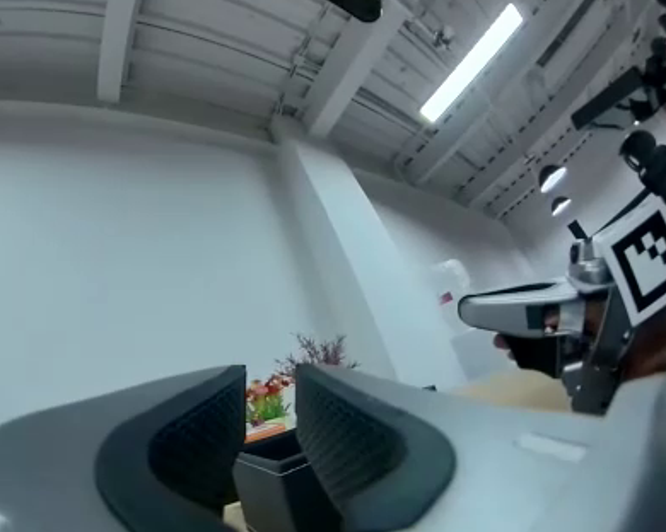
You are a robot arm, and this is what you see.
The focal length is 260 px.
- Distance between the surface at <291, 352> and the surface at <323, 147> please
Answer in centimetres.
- Approximately 161 cm.
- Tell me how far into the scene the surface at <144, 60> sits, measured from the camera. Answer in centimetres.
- Approximately 113 cm.
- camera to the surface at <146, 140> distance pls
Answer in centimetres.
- Approximately 121 cm.
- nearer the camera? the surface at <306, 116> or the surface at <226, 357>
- The surface at <226, 357>.
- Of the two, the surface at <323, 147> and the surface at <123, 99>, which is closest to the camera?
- The surface at <123, 99>.
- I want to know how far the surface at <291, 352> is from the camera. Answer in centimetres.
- Approximately 122 cm.
